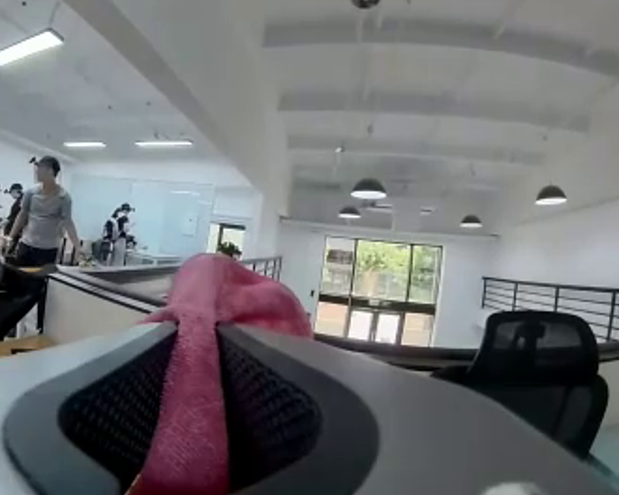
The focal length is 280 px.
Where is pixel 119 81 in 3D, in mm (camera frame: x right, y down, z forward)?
(-2840, -2593, 3182)

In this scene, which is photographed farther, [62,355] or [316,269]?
[316,269]

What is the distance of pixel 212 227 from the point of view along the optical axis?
5347mm

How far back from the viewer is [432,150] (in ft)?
17.754

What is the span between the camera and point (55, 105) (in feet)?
11.647

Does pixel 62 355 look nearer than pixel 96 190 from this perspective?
Yes

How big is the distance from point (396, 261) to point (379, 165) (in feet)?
7.033

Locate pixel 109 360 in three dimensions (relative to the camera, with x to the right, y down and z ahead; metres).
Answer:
(-0.052, 0.035, 0.065)

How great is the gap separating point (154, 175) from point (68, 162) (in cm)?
236.6

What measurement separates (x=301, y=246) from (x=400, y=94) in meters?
3.776

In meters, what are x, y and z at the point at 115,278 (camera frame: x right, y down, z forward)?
(-0.967, 0.202, 1.225)

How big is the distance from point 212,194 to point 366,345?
16.052 ft

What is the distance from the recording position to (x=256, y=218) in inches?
203.60

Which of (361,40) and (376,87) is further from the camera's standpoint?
(376,87)

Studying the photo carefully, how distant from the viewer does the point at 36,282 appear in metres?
0.756

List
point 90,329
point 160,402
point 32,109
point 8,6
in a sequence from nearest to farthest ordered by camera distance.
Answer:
point 160,402 < point 90,329 < point 8,6 < point 32,109

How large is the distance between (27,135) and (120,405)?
6.856 m

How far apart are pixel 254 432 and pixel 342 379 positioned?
3.8 centimetres

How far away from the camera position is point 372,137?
5208 mm

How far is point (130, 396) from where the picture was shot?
7.1 centimetres

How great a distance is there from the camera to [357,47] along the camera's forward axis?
2988mm

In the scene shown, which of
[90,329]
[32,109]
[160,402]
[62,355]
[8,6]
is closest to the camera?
[62,355]

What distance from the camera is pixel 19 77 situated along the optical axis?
7.961 feet
